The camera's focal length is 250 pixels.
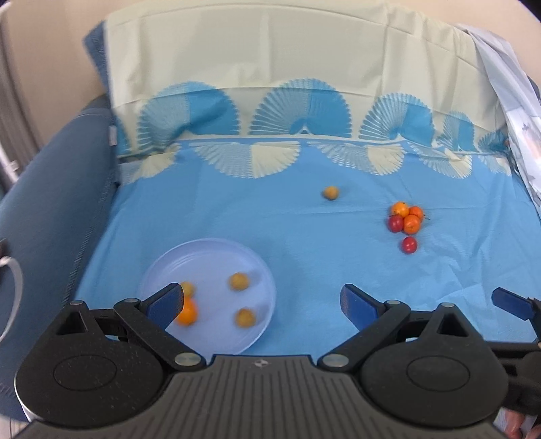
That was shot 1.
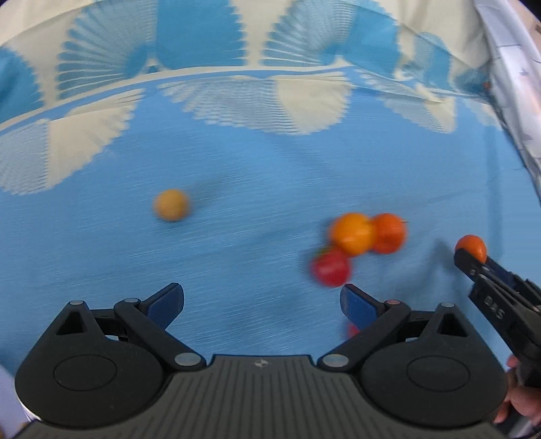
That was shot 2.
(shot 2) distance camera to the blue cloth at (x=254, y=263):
19.0 centimetres
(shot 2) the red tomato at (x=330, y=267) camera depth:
18.2 centimetres
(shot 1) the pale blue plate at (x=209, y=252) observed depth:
38.8 centimetres
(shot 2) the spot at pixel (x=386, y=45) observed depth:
31.3 centimetres
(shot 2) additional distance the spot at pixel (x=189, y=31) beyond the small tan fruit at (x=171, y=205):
5.8 centimetres
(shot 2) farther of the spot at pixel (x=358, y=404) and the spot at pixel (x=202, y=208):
the spot at pixel (x=202, y=208)
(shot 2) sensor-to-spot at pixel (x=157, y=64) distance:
26.0 centimetres
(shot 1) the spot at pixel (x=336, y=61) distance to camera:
50.3 centimetres
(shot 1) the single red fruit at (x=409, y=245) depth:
38.9 centimetres
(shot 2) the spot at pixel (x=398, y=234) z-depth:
19.2 centimetres
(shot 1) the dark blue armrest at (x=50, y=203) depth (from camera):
30.0 centimetres
